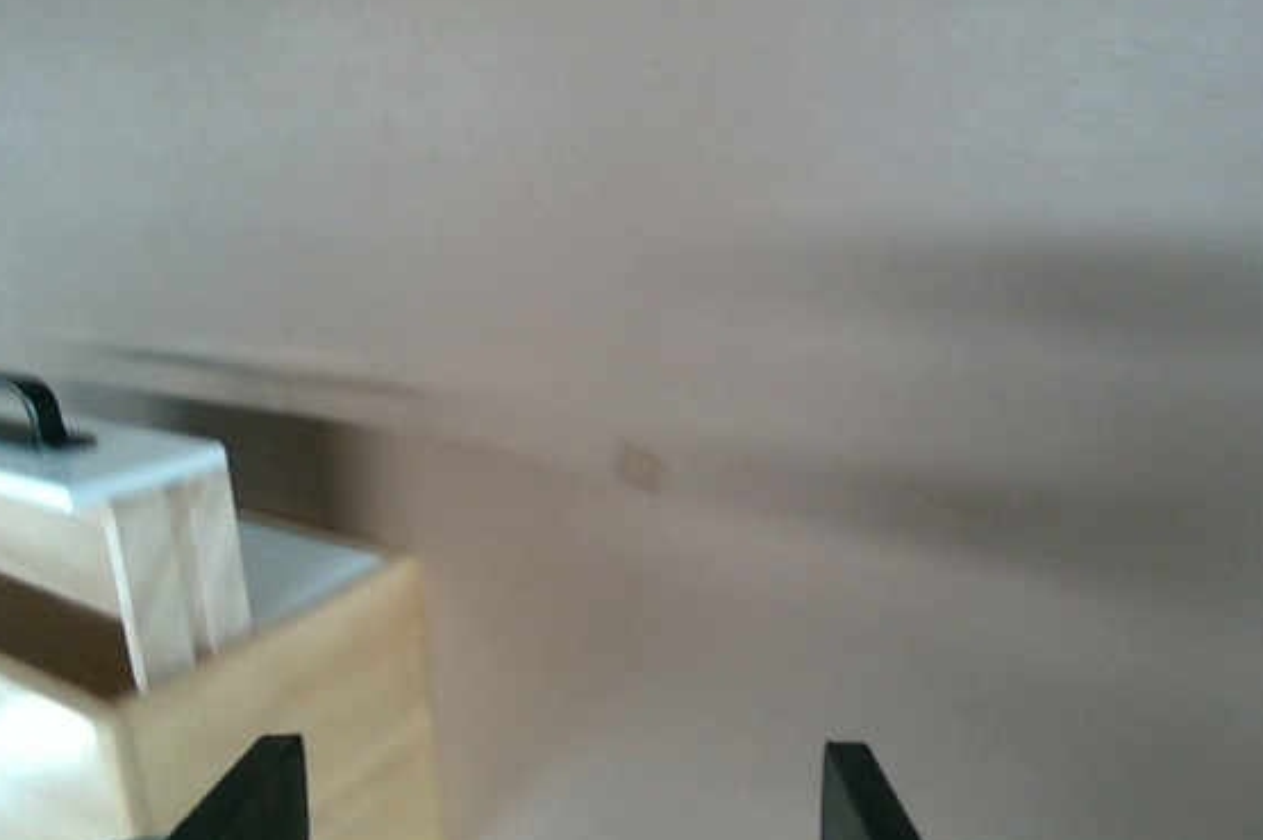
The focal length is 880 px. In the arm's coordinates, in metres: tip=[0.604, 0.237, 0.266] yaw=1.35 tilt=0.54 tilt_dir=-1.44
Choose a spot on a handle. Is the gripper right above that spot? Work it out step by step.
Handle: pixel (42, 407)
Where the gripper would land: (895, 417)
Error right in the picture: about -0.366 m
Error up in the picture: about 0.000 m
Picture right, in the arm's axes = (cos(yaw), sin(yaw)) = (cos(1.35), sin(1.35)) = (0.219, 0.976)
Picture up, in the arm's axes = (-sin(yaw), cos(yaw)) = (-0.976, 0.219)
Move = error right * picture right + error up * picture up = -0.366 * (0.219, 0.976) + 0.000 * (-0.976, 0.219) = (-0.080, -0.357) m
Goal = tip + move = (0.604, 0.237) + (-0.080, -0.357) = (0.524, -0.120) m
Length of the move = sqrt((-0.080)^2 + (-0.357)^2) = 0.366 m
Lined up (within 0.02 m)? 0.366 >= 0.02, so no
